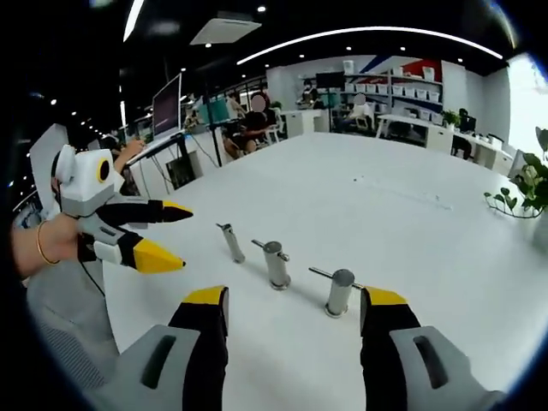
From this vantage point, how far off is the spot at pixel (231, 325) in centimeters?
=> The spot at pixel (231, 325) sits about 17.0 cm away.
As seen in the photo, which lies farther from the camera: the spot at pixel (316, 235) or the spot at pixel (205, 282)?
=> The spot at pixel (316, 235) is the more distant one.
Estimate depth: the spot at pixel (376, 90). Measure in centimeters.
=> I'd estimate 363.4 cm.
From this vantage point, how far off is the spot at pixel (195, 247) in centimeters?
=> Maybe 29.1 cm.
